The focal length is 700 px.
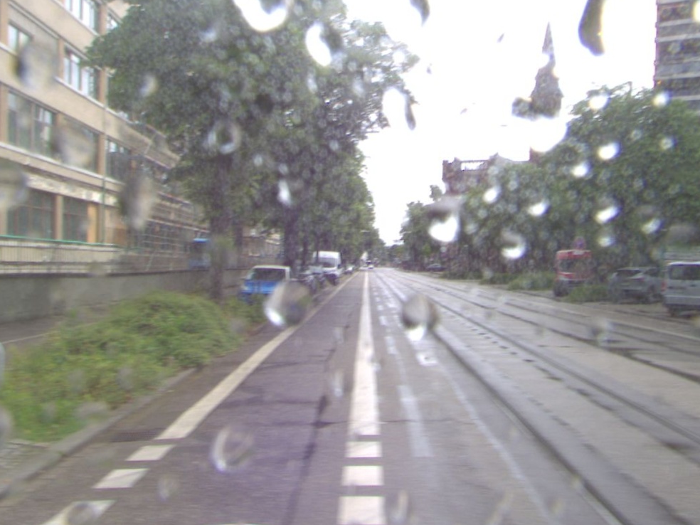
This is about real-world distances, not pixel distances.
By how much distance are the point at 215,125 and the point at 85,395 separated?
1083 centimetres

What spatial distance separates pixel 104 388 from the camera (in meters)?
7.59

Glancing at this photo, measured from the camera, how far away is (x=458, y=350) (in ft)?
40.7

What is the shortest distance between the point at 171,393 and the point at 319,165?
21422mm

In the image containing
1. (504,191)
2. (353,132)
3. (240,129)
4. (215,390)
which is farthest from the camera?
(504,191)

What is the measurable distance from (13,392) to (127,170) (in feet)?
146

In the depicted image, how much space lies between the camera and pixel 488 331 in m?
16.3

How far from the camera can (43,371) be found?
8090mm

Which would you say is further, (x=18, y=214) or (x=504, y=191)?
(x=504, y=191)

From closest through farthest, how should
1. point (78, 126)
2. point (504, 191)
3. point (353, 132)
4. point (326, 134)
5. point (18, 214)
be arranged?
1. point (326, 134)
2. point (353, 132)
3. point (18, 214)
4. point (78, 126)
5. point (504, 191)

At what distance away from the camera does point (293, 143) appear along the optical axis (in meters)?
29.6

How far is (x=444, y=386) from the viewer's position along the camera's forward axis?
342 inches

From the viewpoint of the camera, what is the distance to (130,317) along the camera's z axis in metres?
10.9

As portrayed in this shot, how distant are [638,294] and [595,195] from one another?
5307 mm

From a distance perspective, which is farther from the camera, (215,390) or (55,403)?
(215,390)

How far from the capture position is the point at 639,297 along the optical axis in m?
30.6

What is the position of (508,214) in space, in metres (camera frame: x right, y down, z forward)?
(14.80, -4.31, 65.50)

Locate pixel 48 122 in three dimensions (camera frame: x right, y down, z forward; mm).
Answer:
(-15516, -6949, 35979)

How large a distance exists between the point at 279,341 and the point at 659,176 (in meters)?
25.7

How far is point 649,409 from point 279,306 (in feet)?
52.6

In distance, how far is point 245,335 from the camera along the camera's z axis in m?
14.4

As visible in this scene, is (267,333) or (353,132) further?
(353,132)

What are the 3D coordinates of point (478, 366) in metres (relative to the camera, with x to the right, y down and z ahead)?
(1.93, 1.50, 10.50)
